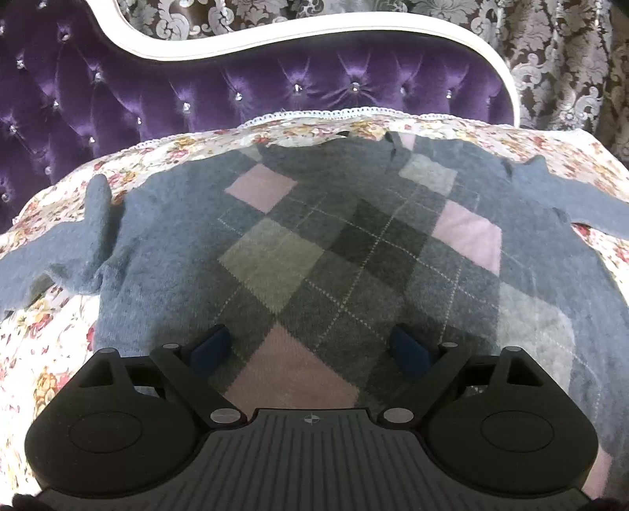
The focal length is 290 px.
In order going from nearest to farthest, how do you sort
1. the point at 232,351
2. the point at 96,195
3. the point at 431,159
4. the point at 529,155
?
the point at 232,351
the point at 96,195
the point at 431,159
the point at 529,155

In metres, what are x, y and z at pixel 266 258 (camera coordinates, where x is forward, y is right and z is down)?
(0.179, -0.027, -0.003)

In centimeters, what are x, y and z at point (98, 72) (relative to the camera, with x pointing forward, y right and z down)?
(31.1, -35.6, -31.8)

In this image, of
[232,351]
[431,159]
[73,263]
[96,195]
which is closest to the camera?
[232,351]

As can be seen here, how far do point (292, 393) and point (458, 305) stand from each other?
0.098 meters

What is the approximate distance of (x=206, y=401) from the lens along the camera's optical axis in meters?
0.066

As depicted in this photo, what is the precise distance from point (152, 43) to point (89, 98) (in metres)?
0.142

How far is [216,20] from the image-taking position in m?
0.368

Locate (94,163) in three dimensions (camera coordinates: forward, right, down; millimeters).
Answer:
(320, -312, -144)

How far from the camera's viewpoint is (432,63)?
381 mm

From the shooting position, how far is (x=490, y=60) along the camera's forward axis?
0.385 m

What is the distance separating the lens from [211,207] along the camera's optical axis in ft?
0.730

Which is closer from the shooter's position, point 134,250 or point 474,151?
point 134,250

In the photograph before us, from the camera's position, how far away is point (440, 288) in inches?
6.06

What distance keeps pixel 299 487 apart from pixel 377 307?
115mm

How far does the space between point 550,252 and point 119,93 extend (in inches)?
23.51

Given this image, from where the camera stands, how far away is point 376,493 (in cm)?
3.8

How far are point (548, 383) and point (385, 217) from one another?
161mm

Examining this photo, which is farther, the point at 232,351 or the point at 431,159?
the point at 431,159

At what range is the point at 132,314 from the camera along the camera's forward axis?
147 millimetres

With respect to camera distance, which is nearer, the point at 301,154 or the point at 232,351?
the point at 232,351

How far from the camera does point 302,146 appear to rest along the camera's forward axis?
0.303 metres

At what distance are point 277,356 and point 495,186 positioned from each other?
0.829 feet
